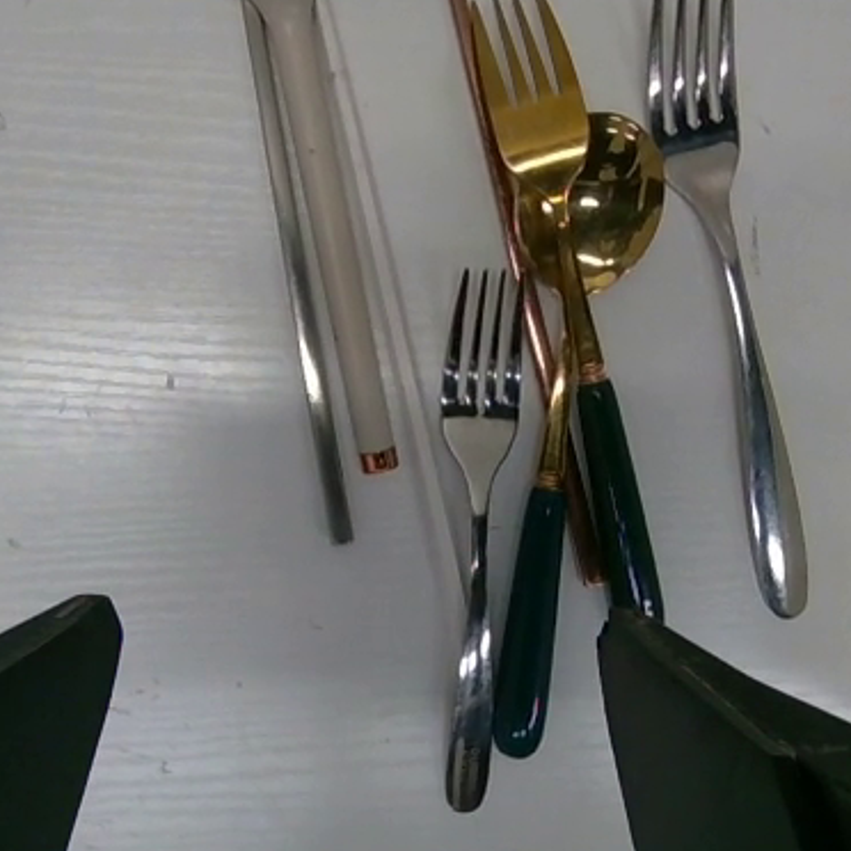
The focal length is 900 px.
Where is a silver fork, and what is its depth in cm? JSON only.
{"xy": [476, 394], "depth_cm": 25.9}
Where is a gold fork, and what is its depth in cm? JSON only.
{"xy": [538, 115], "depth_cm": 23.4}
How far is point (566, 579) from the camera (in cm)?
27.4
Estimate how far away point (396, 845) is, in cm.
28.6
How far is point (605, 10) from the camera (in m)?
0.25
